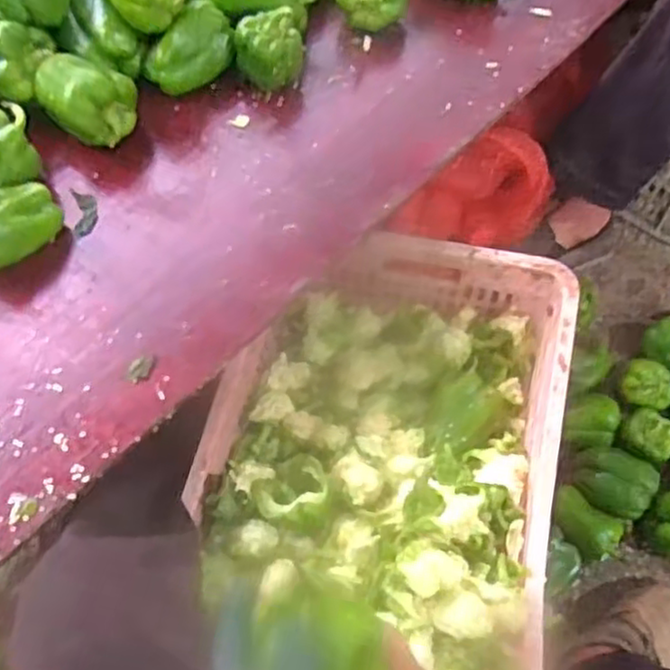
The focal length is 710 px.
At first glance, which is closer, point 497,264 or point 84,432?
point 84,432

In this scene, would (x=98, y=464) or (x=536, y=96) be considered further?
(x=536, y=96)

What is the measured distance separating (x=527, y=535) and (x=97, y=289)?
0.477m

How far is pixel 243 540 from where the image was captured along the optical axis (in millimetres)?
668

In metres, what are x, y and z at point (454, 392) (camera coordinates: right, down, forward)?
(0.131, 0.065, 0.774)

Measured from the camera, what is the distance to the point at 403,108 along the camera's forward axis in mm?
838

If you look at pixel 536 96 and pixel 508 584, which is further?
pixel 536 96

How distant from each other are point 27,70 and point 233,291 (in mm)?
329

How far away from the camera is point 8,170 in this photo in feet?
2.364

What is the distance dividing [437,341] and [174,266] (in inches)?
12.55

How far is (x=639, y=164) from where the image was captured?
0.978 metres

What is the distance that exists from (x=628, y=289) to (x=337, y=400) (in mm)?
573

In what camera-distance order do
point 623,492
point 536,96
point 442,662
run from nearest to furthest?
point 442,662 < point 623,492 < point 536,96

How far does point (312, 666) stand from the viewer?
0.383 meters

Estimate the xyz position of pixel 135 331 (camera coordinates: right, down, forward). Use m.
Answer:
(-0.184, -0.001, 0.670)

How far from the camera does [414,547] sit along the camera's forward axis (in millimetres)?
593

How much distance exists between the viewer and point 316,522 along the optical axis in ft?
2.233

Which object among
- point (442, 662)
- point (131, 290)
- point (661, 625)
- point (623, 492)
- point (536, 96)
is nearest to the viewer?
point (442, 662)

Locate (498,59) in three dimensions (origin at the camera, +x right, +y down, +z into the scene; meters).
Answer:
(0.196, -0.326, 0.883)

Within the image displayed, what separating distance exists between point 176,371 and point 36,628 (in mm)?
240

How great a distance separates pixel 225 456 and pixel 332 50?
521 mm

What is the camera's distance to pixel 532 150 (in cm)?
95.9

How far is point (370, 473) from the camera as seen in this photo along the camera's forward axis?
0.698 metres
